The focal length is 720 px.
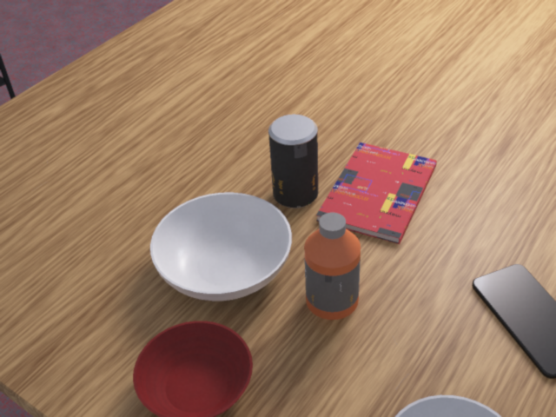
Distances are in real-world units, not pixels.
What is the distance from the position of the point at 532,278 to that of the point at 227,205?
0.409 meters

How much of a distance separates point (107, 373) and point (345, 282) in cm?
29.6

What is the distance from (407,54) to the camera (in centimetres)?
131.9

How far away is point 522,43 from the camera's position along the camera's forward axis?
132.6 centimetres

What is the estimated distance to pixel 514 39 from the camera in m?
1.338

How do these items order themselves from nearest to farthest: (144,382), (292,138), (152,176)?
(144,382)
(292,138)
(152,176)

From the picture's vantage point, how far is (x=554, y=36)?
1.340m

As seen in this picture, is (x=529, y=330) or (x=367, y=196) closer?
(x=529, y=330)

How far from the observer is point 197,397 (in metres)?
0.805

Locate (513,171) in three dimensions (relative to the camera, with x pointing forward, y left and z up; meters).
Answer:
(1.065, -0.348, 0.054)

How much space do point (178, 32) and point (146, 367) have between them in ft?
2.636

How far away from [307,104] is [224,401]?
584 millimetres

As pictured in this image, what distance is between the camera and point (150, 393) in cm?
79.6

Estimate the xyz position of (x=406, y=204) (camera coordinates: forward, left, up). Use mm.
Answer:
(1008, -179, 5)

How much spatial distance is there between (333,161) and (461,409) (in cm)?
46.2

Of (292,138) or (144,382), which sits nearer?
(144,382)

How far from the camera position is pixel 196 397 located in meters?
0.805

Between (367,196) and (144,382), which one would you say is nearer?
(144,382)

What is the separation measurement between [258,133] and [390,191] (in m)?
0.254

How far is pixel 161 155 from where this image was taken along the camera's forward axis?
1135 mm

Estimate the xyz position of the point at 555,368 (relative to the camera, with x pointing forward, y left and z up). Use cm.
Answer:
(80.4, -30.9, -17.9)

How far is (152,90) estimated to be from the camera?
4.170 feet

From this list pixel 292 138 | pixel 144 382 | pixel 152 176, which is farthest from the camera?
pixel 152 176
